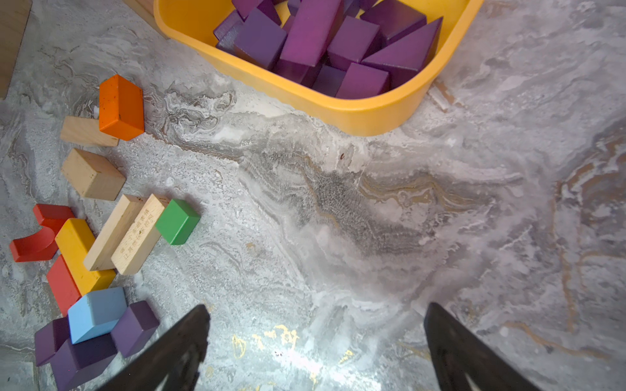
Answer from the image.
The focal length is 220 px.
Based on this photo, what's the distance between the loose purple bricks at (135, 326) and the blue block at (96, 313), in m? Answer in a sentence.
Between the loose purple bricks at (135, 326) and the blue block at (96, 313), the distance is 0.038 m.
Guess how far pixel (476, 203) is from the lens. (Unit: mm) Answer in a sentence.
From where the picture was taken, pixel (476, 203) is about 148 mm away.
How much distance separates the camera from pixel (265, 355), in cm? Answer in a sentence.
From where the picture was taken, pixel (265, 355) is about 17.2 cm away.
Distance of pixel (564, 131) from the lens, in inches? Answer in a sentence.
Seen from the camera, pixel (564, 131) lies at a depth of 5.5 in.
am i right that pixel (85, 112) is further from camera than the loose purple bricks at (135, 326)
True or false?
True
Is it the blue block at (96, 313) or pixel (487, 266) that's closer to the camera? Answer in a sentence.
Between the blue block at (96, 313) and pixel (487, 266), the one more in the foreground is pixel (487, 266).
